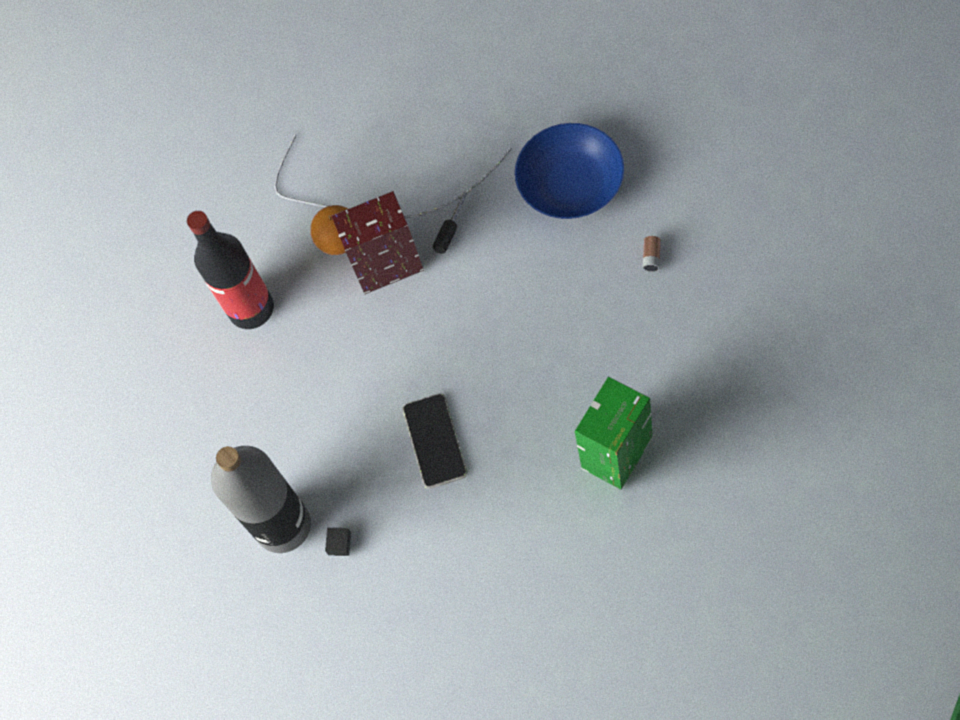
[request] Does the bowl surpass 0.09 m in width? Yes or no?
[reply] Yes.
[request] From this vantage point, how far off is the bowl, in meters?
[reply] 2.53 m.
